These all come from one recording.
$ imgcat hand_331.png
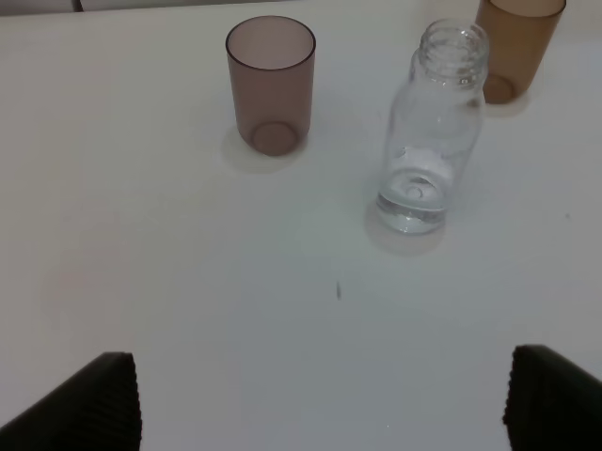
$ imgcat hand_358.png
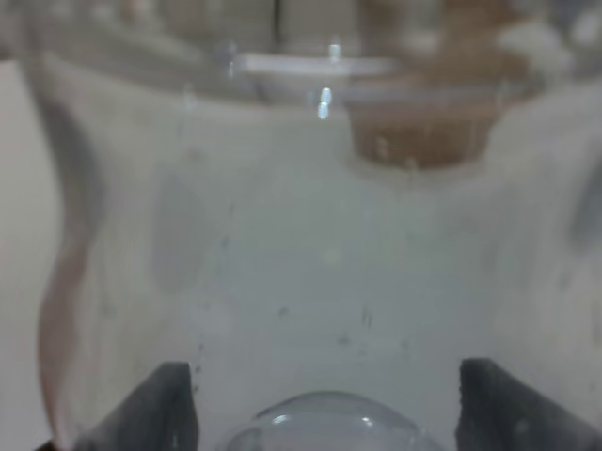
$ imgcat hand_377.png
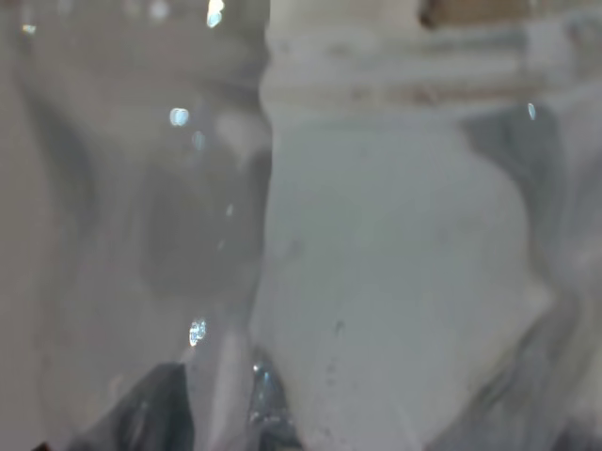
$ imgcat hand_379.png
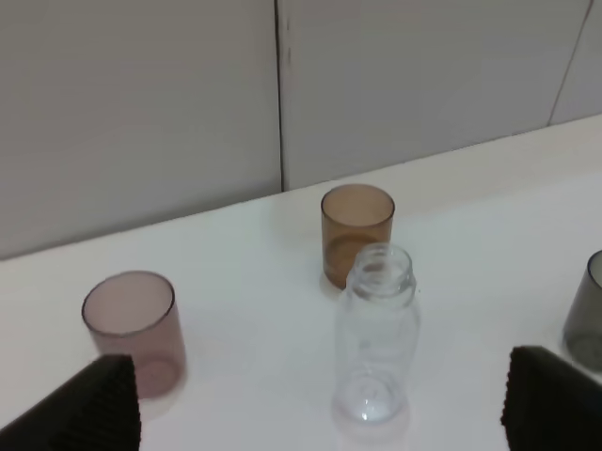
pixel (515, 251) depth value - 0.62 m
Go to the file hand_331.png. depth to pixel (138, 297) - 0.39 m
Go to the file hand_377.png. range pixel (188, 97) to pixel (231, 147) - 0.03 m
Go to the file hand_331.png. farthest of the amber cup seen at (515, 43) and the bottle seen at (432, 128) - the amber cup
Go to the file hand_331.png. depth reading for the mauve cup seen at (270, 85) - 0.42 m
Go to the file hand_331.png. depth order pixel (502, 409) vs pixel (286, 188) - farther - pixel (286, 188)
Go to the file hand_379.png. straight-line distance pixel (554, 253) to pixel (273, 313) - 0.31 m
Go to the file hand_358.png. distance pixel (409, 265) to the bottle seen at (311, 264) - 0.03 m
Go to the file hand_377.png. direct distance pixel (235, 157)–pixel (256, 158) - 0.01 m
